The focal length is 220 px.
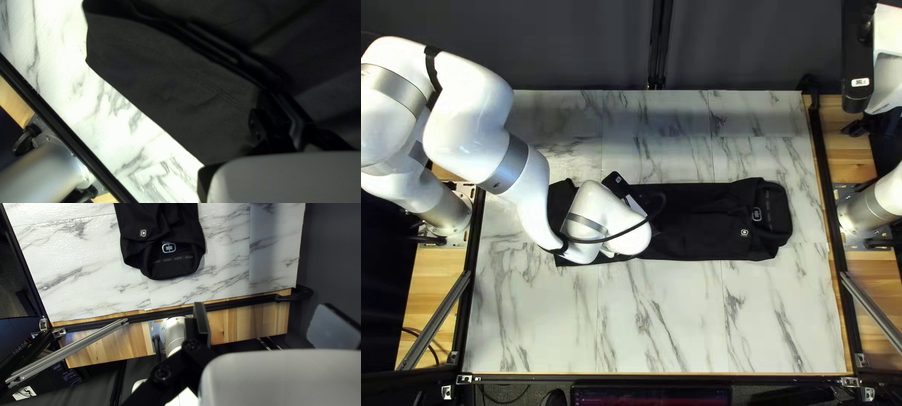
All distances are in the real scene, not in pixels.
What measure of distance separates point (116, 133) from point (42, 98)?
0.447 feet

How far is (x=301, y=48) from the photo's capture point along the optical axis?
0.488 ft

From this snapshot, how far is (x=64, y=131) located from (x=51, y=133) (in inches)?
1.16

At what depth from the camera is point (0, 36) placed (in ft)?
0.995

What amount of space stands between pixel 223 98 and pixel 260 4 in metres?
0.072

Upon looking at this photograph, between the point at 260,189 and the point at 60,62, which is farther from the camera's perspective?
the point at 60,62

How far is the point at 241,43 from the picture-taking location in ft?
0.542

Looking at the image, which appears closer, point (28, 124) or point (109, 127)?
point (109, 127)

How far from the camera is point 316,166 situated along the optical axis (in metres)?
0.077

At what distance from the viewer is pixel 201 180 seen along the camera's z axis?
0.330ft

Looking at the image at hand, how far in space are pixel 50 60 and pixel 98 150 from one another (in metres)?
0.143

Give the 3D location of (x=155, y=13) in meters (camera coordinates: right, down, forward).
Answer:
(-0.021, -0.071, 0.183)

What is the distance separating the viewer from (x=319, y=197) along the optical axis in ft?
0.218

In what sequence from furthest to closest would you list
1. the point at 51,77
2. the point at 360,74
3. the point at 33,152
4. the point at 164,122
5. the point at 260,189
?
1. the point at 33,152
2. the point at 51,77
3. the point at 164,122
4. the point at 360,74
5. the point at 260,189

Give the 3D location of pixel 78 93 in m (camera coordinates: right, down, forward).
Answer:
(-0.133, -0.010, 0.290)

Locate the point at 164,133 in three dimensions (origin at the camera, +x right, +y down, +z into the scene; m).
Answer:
(-0.018, 0.037, 0.256)

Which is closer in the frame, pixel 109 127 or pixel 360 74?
pixel 360 74

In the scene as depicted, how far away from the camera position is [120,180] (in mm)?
354

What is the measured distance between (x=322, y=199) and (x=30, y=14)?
1.029 feet

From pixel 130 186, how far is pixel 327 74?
0.311 metres

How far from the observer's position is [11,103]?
411mm

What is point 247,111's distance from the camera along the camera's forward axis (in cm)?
17.6

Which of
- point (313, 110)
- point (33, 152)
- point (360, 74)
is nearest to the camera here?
point (360, 74)
